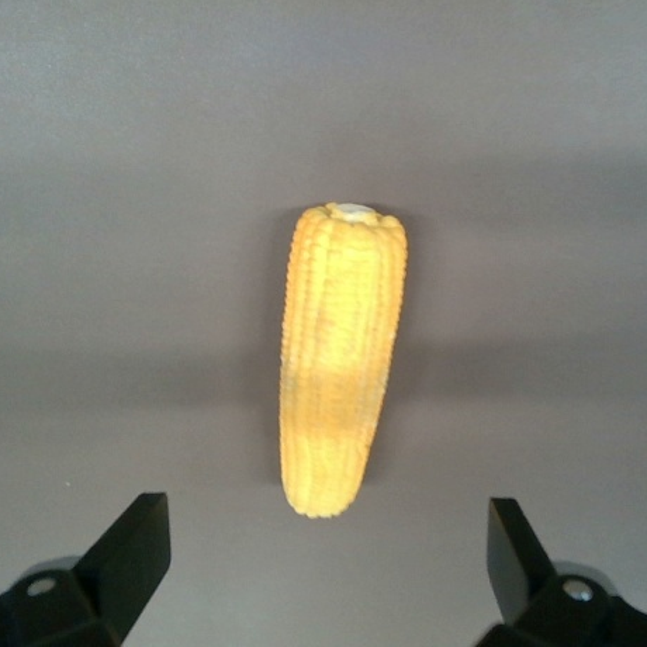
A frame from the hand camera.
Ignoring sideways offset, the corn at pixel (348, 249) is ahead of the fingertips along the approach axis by 6.3 cm.
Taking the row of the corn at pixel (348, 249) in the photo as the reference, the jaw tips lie below it.
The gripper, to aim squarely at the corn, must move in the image up.
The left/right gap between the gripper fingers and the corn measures 0.3 cm right.
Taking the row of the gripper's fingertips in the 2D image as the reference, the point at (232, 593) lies below it.
